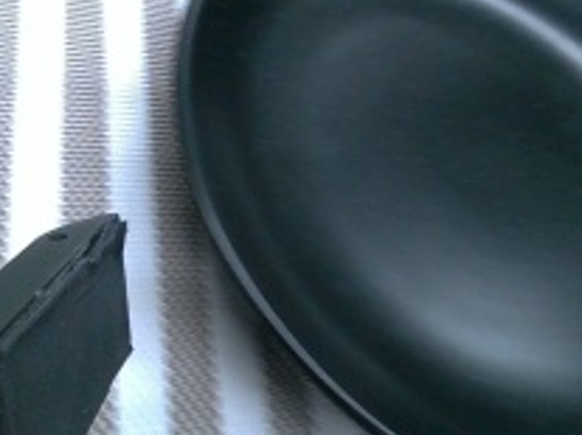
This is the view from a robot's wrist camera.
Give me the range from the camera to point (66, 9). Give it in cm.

Around 18.1 cm.

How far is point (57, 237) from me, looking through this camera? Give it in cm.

That's 8.8 cm.

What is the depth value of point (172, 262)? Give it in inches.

I'd estimate 6.1 in.

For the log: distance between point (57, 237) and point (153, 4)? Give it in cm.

They're about 12.6 cm apart.

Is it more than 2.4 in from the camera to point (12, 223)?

yes

